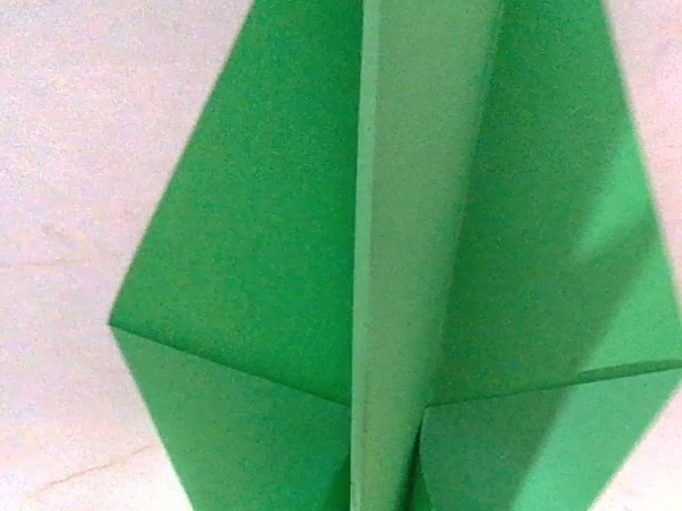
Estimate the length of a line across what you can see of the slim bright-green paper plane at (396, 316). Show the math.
Real size ≈ 10.7 cm
Edges: (136, 381), (663, 250)
Apparent size = √((663 − 136)² + (381 − 250)²) = 543 px
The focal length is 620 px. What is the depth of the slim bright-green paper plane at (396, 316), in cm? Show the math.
Depth = focal length × real size ÷ apparent size = 620 × 10.7 ÷ 543 = 12.2 cm
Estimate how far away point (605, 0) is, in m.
0.123
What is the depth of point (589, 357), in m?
0.131
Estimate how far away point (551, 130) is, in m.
0.126
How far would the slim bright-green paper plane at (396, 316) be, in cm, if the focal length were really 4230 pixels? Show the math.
Depth = focal length × real size ÷ apparent size = 4230 × 10.7 ÷ 543 = 83.4 cm
